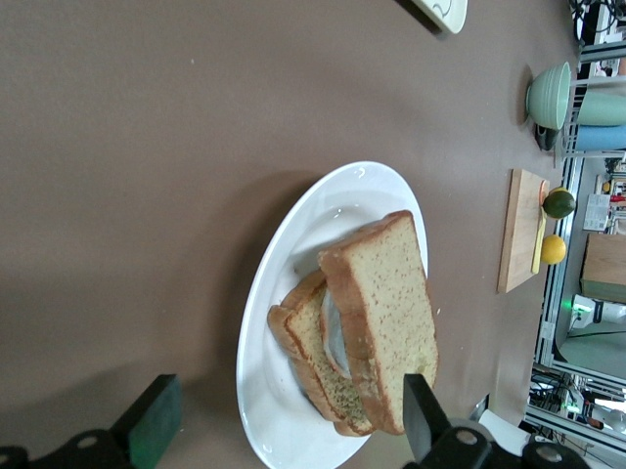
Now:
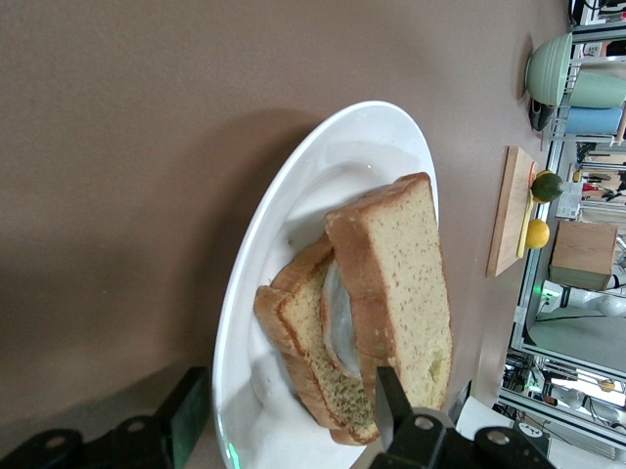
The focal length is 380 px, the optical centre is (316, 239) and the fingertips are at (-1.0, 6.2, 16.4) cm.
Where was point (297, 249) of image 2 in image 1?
[302, 276]
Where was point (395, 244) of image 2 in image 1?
[375, 272]
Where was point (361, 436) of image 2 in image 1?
[359, 428]
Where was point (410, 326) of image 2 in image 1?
[389, 335]
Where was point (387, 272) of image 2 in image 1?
[367, 293]
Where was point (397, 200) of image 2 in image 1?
[377, 237]
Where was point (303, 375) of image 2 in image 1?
[308, 375]
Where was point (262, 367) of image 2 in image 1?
[276, 369]
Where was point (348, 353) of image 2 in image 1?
[343, 357]
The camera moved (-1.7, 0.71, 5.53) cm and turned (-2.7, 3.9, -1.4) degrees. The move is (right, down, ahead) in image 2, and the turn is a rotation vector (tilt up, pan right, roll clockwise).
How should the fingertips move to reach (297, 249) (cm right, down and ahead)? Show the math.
Same point in image 1: (302, 276)
Lens distortion: small
With the camera's turn undone = (302, 276) rotated by (2.7, -3.9, 1.4) degrees = (275, 257)
Shift in x = 275 - 297 = -22 px
Pixels from centre = 275 - 316 = -41 px
Depth = (focal length * move right - pixels from centre * move ahead) / shift = (380 * (-1.7) - (-41) * 5.53) / (-22) = (-646 - (-226.73)) / (-22) = -419.27 / (-22) = 19.1 cm
Right of the camera = (x - centre x) * depth / focal length = (297 - 316) * 19.1 / 380 = -1.0 cm
Down from the camera = (y - centre y) * depth / focal length = (249 - 239) * 19.1 / 380 = 0.5 cm
From the fingertips = (right, down, depth) - fingertips = (-1.0, 0.5, 19.1) - (-1.0, 6.2, 16.4) = (0.0, -5.7, 2.7) cm
Between the fingers? no
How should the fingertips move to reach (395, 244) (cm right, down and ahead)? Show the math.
Same point in image 1: (375, 272)
Lens distortion: small
With the camera's turn undone = (375, 272) rotated by (2.7, -3.9, 1.4) degrees = (348, 255)
Shift in x = 348 - 395 = -47 px
Pixels from centre = 348 - 316 = 32 px
Depth = (focal length * move right - pixels from centre * move ahead) / shift = (380 * (-1.7) - 32 * 5.53) / (-47) = (-646 - 176.96) / (-47) = -822.96 / (-47) = 17.5 cm
Right of the camera = (x - centre x) * depth / focal length = (395 - 316) * 17.5 / 380 = 3.6 cm
Down from the camera = (y - centre y) * depth / focal length = (244 - 239) * 17.5 / 380 = 0.2 cm
From the fingertips = (right, down, depth) - fingertips = (3.6, 0.2, 17.5) - (-1.0, 6.2, 16.4) = (4.6, -6.0, 1.1) cm
Between the fingers? no
